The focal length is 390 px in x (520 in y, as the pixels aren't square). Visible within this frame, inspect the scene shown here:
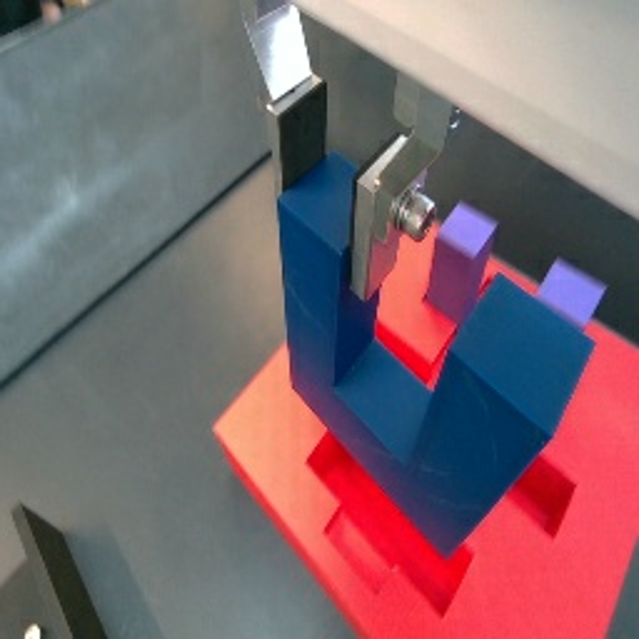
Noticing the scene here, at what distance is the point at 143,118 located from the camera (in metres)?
0.446

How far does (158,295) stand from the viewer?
0.415m

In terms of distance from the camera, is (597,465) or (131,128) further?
(131,128)

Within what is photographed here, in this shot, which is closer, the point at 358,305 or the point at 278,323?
the point at 358,305

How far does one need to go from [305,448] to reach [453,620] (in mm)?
112

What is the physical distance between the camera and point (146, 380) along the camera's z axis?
36.5 cm

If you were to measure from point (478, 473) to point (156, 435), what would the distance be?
0.937ft

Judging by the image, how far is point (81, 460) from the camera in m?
0.332

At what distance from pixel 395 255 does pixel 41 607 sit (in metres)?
0.310

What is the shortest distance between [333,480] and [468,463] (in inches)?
7.08

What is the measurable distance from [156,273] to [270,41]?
350 mm

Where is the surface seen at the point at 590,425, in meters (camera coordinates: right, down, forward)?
(0.181, 0.052, 0.251)

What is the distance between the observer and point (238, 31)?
507 millimetres

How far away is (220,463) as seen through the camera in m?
0.320

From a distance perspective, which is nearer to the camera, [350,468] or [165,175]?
[350,468]

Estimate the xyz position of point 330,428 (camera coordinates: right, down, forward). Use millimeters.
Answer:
(10, 44, 207)

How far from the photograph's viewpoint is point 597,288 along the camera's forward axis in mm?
234

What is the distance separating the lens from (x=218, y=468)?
0.318 meters

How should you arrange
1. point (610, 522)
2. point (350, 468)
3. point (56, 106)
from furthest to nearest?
point (56, 106) → point (350, 468) → point (610, 522)

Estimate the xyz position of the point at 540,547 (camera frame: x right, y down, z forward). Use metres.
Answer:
(0.130, 0.098, 0.220)

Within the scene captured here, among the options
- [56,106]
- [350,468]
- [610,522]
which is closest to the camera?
[610,522]

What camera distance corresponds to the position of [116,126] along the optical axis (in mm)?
433

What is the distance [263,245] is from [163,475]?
0.208m
